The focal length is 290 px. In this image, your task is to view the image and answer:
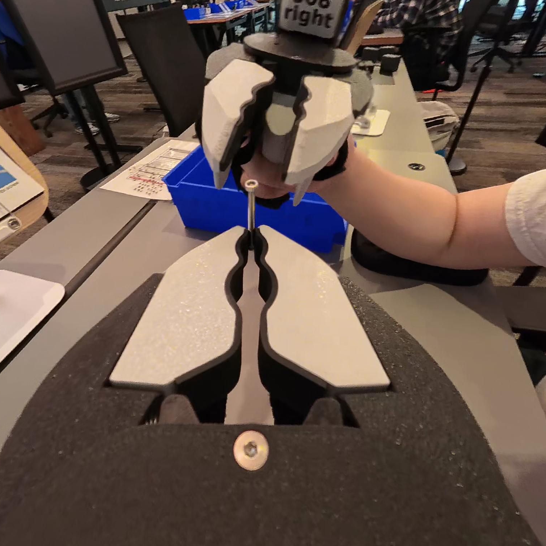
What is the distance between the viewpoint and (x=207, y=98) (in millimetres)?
126

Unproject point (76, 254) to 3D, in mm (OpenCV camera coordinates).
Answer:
(-336, -33, 470)

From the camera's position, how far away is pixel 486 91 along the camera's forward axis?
9.835 ft

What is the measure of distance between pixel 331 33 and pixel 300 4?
0.03 m

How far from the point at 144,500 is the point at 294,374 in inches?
1.41

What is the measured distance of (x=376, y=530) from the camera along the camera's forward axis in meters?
0.05

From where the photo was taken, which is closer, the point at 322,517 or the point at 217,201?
the point at 322,517

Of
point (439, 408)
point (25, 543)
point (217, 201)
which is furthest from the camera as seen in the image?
point (217, 201)

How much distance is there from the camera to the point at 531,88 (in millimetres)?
2988

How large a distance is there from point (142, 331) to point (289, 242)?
0.06 meters

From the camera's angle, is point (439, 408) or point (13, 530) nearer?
point (13, 530)

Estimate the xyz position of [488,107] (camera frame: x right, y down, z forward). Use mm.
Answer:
(1990, -1560, 2709)

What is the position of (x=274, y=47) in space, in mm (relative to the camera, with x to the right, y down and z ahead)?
(0, -141, 169)

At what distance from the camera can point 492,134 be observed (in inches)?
91.44

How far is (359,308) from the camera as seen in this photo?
8.7cm

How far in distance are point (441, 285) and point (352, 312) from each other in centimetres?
39.6

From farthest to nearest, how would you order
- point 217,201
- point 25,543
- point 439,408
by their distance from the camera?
point 217,201 → point 439,408 → point 25,543

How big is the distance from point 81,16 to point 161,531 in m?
1.06

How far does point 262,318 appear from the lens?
82 mm

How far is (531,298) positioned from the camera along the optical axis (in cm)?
53.7

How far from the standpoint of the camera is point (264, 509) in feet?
0.15

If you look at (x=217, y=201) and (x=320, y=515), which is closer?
(x=320, y=515)

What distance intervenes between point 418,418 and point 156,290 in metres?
0.07
